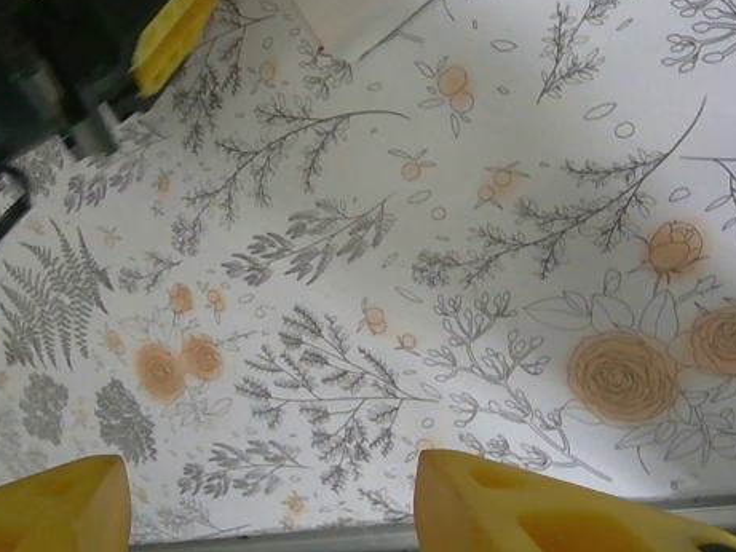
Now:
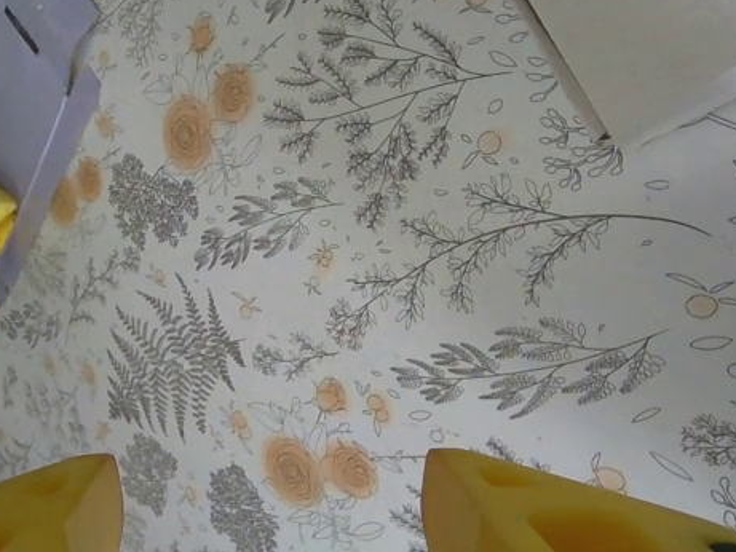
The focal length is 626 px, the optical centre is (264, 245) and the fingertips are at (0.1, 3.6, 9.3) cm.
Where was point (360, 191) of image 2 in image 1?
[183, 123]
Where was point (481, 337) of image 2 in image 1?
[279, 225]
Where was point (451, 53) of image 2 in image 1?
[234, 5]
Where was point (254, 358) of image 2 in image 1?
[120, 280]
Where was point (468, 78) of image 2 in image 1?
[248, 24]
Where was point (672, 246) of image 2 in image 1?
[389, 130]
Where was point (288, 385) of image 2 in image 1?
[148, 297]
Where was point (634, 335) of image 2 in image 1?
[375, 201]
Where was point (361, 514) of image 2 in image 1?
[214, 394]
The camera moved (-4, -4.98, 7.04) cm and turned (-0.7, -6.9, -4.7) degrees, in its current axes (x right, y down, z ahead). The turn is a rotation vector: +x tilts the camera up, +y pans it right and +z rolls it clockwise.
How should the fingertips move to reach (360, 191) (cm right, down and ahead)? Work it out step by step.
Match in image 1: (183, 123)
Lens distortion: small
With the camera's turn undone = (183, 123) rotated by (0.7, 6.9, 4.7) degrees = (269, 113)
Disparity in x = 269 - 360 = -91 px
Pixels from centre = 269 - 264 = 5 px
Depth = (focal length * move right - pixels from centre * move ahead) / disparity = (626 * (-4) - 5 * 7.04) / (-91) = (-2504 - 35.2) / (-91) = -2539.2 / (-91) = 27.9 cm
Right of the camera = (x - centre x) * depth / focal length = (360 - 264) * 27.9 / 626 = 4.3 cm
Down from the camera = (y - centre y) * depth / focal length = (191 - 245) * 27.9 / 626 = -2.4 cm
From the fingertips = (right, down, depth) - fingertips = (4.3, -2.4, 27.9) - (0.1, 3.6, 9.3) = (4.2, -6.0, 18.6) cm
Between the fingers? no
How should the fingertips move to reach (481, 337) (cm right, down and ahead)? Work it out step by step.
Match in image 1: (279, 225)
Lens distortion: small
With the camera's turn undone = (279, 225) rotated by (0.7, 6.9, 4.7) degrees = (357, 222)
Disparity in x = 357 - 481 = -124 px
Pixels from centre = 357 - 264 = 93 px
Depth = (focal length * move right - pixels from centre * move ahead) / disparity = (626 * (-4) - 93 * 7.04) / (-124) = (-2504 - 654.72) / (-124) = -3158.72 / (-124) = 25.5 cm
Right of the camera = (x - centre x) * depth / focal length = (481 - 264) * 25.5 / 626 = 8.8 cm
Down from the camera = (y - centre y) * depth / focal length = (337 - 245) * 25.5 / 626 = 3.7 cm
From the fingertips = (right, down, depth) - fingertips = (8.8, 3.7, 25.5) - (0.1, 3.6, 9.3) = (8.7, 0.1, 16.2) cm
Between the fingers? no
